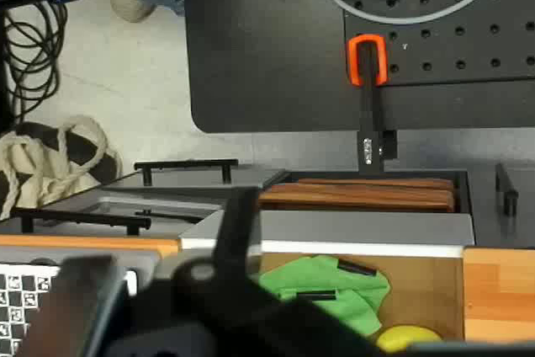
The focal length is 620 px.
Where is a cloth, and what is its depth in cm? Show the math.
Position in the image: (312, 274)
Edge pixels: (283, 265), (379, 307)
Apparent size = √((379 - 283)² + (307 - 265)²) = 105 px
Actual size ≈ 13.4 cm
Depth = focal length · actual size / apparent size = 620 · 13.4 / 105 = 79.1 cm
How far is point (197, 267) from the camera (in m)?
0.113
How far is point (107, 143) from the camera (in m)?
1.414
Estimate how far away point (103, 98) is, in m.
1.411
